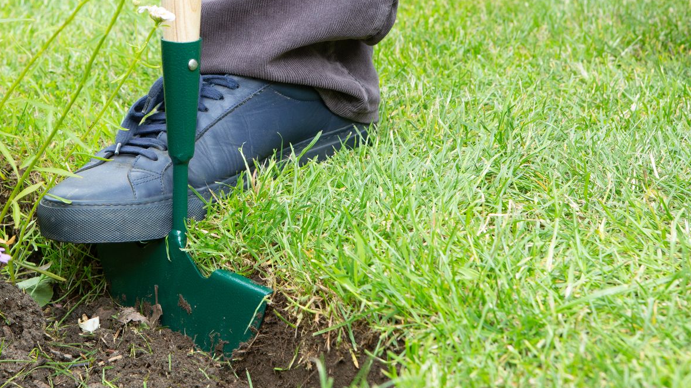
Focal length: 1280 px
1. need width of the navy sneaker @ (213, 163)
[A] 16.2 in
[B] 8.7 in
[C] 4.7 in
C
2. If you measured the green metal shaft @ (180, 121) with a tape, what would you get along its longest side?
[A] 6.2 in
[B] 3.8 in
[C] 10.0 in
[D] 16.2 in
A
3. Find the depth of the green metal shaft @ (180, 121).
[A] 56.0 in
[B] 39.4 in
B
